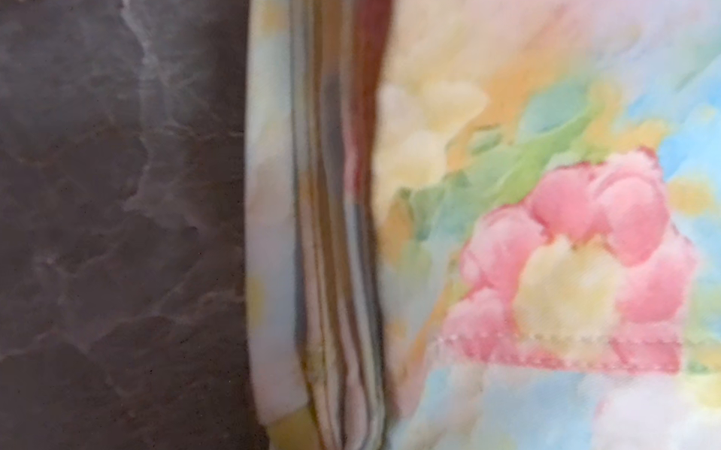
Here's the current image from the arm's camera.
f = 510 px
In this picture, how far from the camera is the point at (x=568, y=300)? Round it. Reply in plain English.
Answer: That's 0.08 meters.
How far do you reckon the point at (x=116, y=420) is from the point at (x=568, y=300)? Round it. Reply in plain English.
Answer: Somewhere around 0.08 meters.
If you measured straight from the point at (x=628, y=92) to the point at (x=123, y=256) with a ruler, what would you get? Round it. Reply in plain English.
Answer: Straight line: 0.09 meters.
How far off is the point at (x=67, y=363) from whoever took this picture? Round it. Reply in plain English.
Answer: 0.09 meters, roughly.
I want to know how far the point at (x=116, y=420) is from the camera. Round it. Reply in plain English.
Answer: It's about 0.09 meters away.
